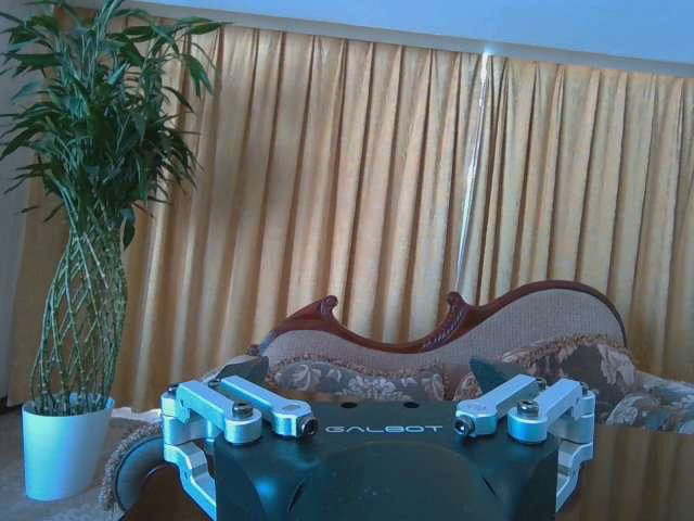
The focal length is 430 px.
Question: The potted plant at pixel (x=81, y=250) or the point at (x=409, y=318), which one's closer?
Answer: the potted plant at pixel (x=81, y=250)

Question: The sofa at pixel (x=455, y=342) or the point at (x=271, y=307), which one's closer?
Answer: the sofa at pixel (x=455, y=342)

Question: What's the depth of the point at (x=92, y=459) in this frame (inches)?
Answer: approx. 68.9 in

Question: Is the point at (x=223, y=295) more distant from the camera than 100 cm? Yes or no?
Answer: yes

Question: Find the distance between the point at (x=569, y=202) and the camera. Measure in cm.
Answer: approx. 248.6 cm

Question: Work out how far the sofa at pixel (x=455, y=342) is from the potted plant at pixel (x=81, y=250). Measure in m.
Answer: approx. 1.620 m

